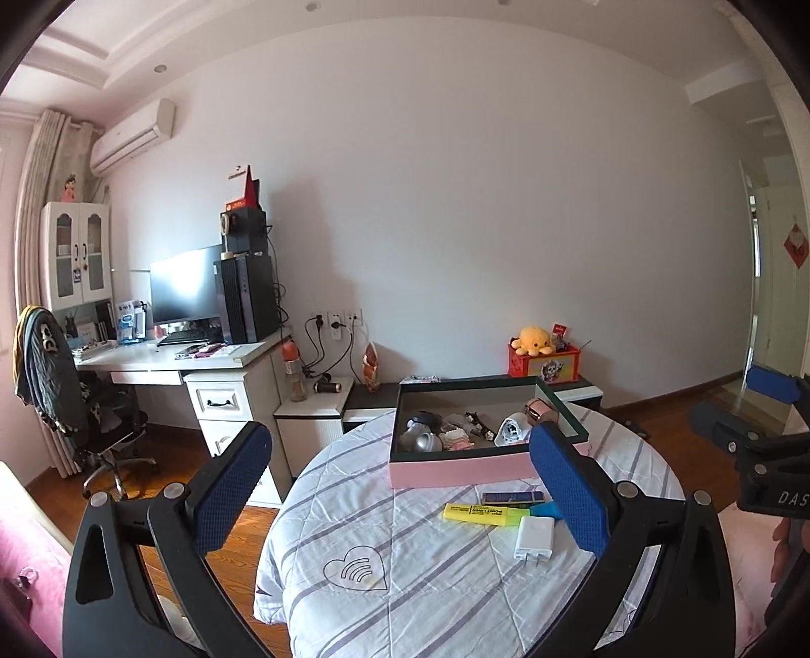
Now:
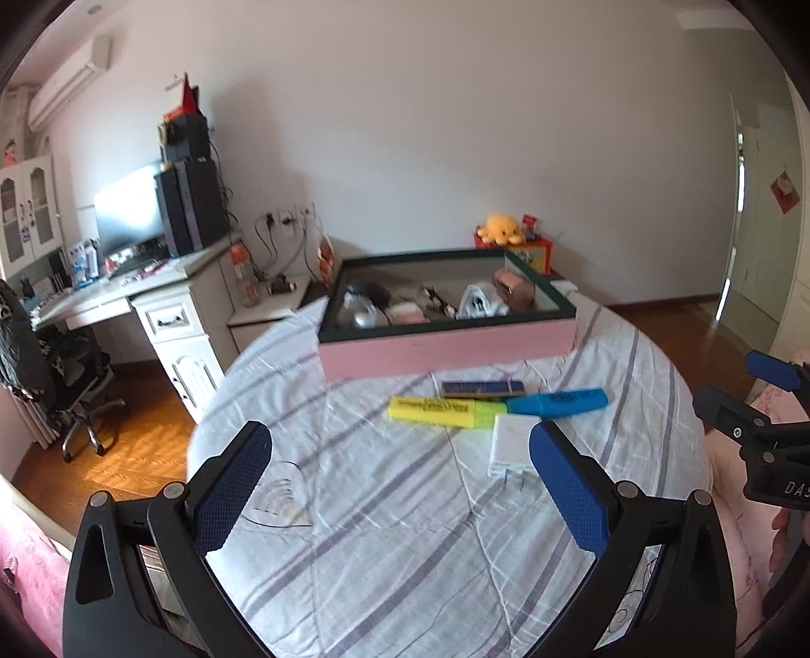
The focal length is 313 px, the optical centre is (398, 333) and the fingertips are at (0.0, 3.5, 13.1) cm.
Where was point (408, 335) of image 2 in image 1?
[458, 459]
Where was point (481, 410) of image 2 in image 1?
[511, 513]
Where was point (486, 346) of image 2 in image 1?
[517, 466]
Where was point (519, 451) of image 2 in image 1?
[536, 540]
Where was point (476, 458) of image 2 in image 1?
[506, 546]
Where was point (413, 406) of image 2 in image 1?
[461, 510]
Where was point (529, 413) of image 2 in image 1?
[546, 515]
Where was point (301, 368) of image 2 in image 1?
[371, 476]
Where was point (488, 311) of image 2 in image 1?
[520, 436]
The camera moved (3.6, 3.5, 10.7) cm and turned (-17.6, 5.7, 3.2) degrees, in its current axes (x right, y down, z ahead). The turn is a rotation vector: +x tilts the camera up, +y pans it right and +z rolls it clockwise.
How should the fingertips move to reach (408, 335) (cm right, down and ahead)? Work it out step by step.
Match in image 1: (458, 459)
Lens distortion: too large to triangulate
Depth by eye ≈ 30.3 cm
Right of the camera = (x − centre x) × depth ÷ focal length = (408 − 398) × 30.3 ÷ 313 = 1.0 cm
Down from the camera = (y − centre y) × depth ÷ focal length = (335 − 333) × 30.3 ÷ 313 = 0.2 cm
From the fingertips = (right, down, depth) − fingertips = (1.0, 0.2, 30.3) − (0.0, 3.5, 13.1) = (1.0, -3.3, 17.2) cm
Between the fingers? no
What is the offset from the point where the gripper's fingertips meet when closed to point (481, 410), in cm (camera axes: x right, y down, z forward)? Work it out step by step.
Match in image 1: (511, 513)
Lens distortion: too large to triangulate
Depth by eye ≈ 25.2 cm
Right of the camera ≈ 7.1 cm
Down from the camera ≈ 6.5 cm
From the fingertips = (right, down, depth) − fingertips = (7.1, 6.5, 25.2) − (0.0, 3.5, 13.1) = (7.1, 3.0, 12.1) cm
Between the fingers? no
